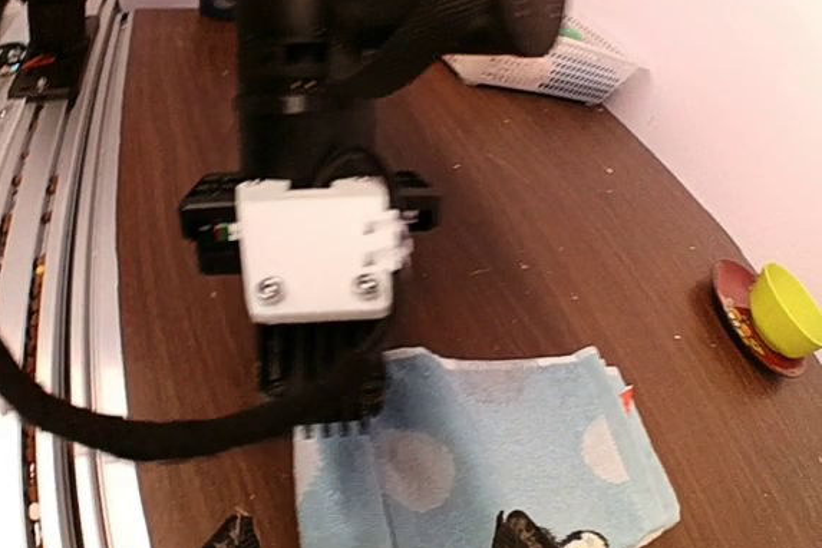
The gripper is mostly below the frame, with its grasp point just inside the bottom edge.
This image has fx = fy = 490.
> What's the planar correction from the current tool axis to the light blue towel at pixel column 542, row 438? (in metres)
right: 0.09m / down: 0.09m
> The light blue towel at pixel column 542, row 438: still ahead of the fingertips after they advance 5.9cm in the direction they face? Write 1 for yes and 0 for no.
1
